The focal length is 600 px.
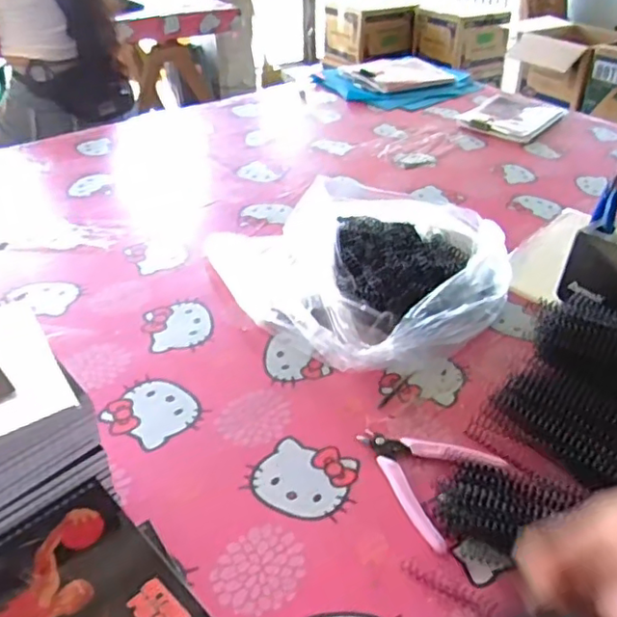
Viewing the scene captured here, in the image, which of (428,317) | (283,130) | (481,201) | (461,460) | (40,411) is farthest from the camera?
(283,130)

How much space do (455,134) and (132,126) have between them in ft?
2.053

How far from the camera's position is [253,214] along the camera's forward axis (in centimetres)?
87.7

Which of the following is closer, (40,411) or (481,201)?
(40,411)

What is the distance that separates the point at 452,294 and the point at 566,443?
0.192 metres

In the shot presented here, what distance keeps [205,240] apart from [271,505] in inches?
16.07

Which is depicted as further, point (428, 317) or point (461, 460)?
point (428, 317)

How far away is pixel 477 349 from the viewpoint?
2.081ft

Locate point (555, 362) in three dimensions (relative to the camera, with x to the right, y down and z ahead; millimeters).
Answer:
(236, 52, 555)

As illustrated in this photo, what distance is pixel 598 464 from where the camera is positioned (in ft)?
1.596

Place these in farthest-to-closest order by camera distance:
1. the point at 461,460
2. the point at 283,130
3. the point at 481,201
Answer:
the point at 283,130 > the point at 481,201 > the point at 461,460

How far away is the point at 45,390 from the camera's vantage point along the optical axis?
441 millimetres

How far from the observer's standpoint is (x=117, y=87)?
1.670 metres

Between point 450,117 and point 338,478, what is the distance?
0.937 metres

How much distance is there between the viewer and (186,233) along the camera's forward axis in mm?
824

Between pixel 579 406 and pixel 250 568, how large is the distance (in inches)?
12.38

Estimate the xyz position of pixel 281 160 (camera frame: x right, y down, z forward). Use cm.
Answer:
(-4.6, -25.7, 102.8)

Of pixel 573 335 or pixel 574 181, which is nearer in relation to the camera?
pixel 573 335

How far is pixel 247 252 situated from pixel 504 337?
336mm

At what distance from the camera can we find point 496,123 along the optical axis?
115.1 cm

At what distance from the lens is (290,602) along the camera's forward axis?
43.4 cm

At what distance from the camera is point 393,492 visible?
49.6 centimetres

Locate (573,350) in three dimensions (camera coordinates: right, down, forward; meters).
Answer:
(0.252, 0.040, 0.550)
